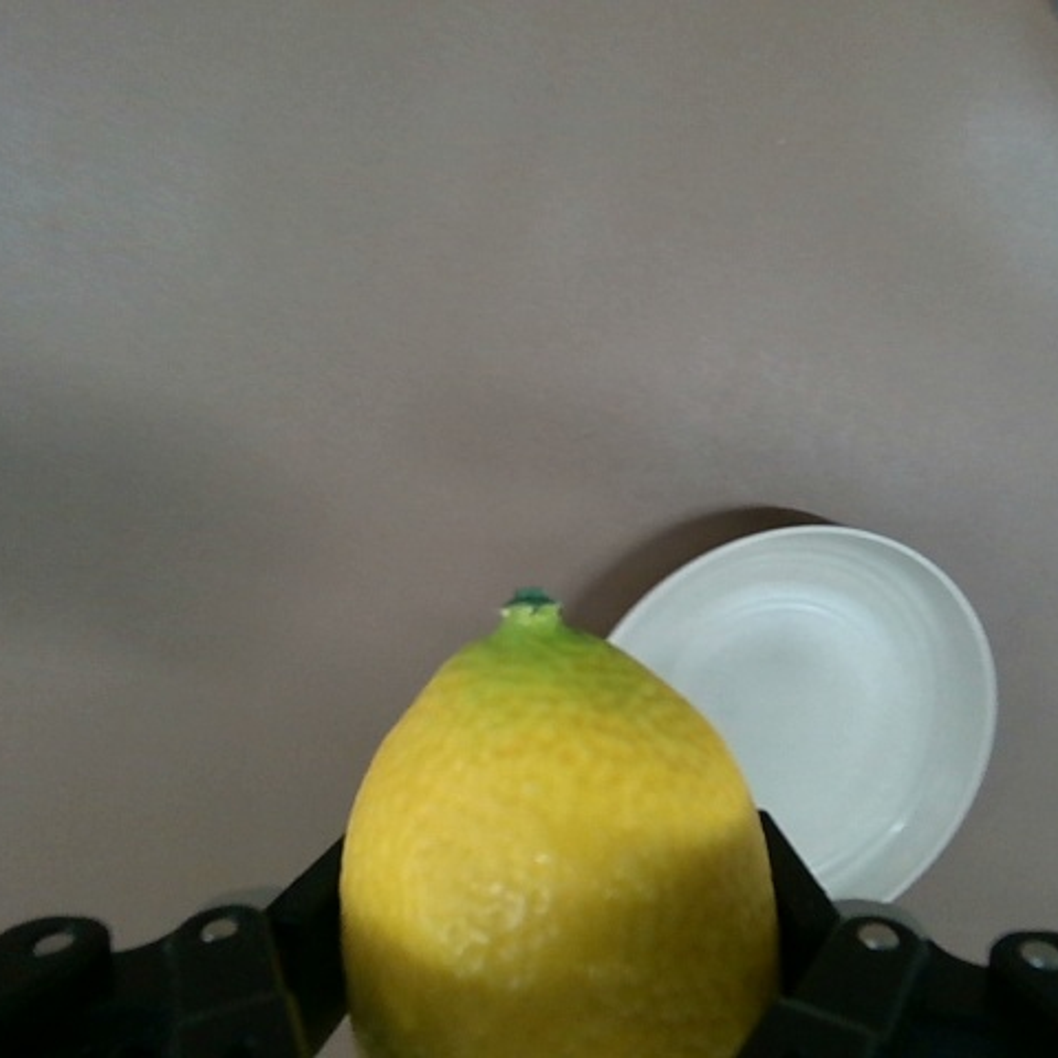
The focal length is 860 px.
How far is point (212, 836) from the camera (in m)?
0.326
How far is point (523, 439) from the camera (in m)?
0.322
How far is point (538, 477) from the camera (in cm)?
32.7
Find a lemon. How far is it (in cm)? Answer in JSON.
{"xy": [558, 876], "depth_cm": 9.8}
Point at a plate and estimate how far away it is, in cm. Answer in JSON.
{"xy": [827, 649], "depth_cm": 37.1}
